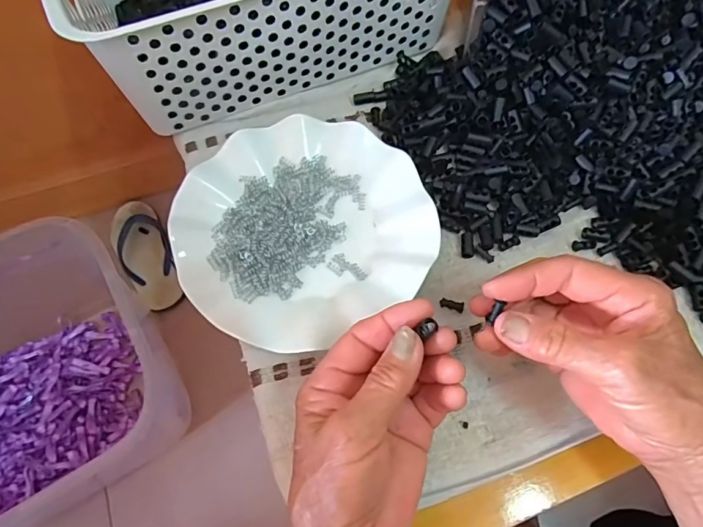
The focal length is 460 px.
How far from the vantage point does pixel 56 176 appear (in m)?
0.770

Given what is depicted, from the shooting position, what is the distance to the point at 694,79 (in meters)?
0.347

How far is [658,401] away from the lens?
0.691ft

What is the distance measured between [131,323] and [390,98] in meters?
0.423

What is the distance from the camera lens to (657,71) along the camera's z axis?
35.5cm

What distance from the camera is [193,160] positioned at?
1.246ft

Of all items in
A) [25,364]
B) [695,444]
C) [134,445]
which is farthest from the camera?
[25,364]

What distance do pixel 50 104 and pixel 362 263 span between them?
59.8 centimetres

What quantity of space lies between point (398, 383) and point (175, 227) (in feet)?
0.644

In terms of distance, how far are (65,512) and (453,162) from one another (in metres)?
0.774

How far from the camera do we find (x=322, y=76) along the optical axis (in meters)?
0.392

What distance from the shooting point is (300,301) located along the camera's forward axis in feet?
1.053

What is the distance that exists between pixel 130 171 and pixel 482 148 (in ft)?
2.466

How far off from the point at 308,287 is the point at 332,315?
3.0 cm

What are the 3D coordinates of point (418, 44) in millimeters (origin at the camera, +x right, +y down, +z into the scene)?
(60, -194, 404)

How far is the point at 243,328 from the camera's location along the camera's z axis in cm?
30.0

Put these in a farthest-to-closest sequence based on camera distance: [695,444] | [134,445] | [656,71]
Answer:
1. [134,445]
2. [656,71]
3. [695,444]

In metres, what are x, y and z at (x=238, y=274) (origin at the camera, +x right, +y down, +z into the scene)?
(-0.080, 0.008, 0.323)

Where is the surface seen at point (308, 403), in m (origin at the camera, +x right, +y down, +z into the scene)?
(-0.023, 0.076, 0.247)

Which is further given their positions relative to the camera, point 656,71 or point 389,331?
point 656,71

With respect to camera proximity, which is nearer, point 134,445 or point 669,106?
point 669,106

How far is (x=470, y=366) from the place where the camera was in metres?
0.311

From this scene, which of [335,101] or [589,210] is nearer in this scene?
[589,210]
